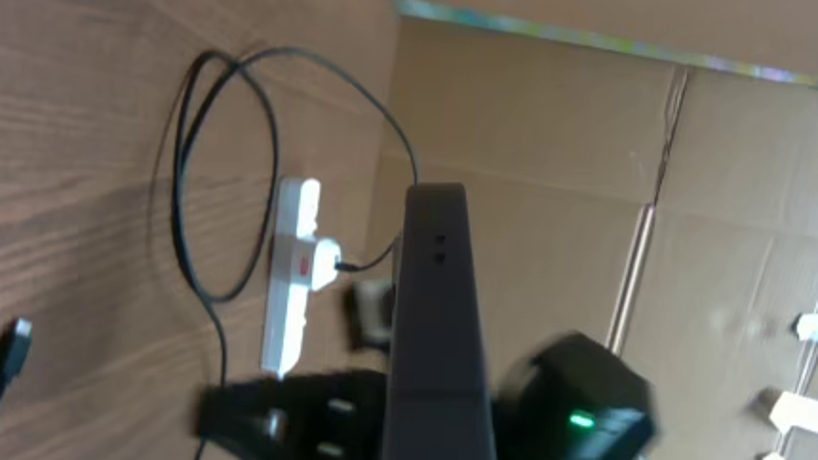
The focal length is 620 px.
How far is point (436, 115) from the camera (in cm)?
98.5
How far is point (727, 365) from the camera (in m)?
1.02
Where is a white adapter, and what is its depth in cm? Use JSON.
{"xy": [305, 259], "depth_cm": 61.4}
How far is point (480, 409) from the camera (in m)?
0.08
